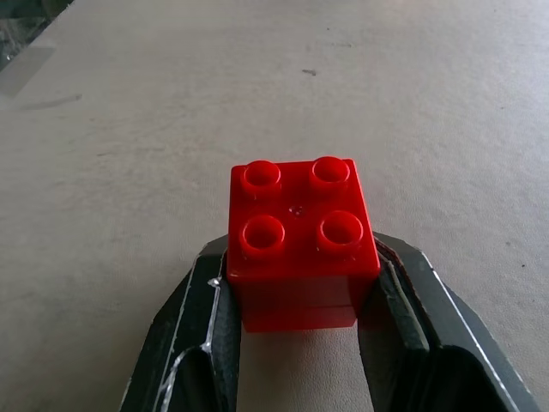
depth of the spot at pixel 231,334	70 millimeters
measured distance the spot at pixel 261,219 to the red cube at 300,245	10 millimeters
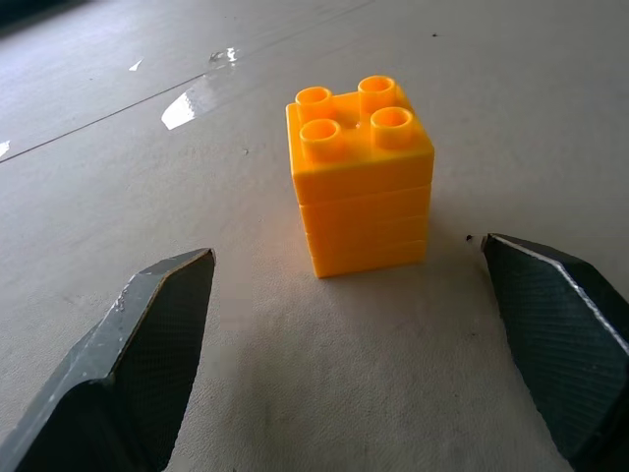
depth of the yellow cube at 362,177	88 millimeters
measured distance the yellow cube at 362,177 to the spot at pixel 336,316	39 millimeters
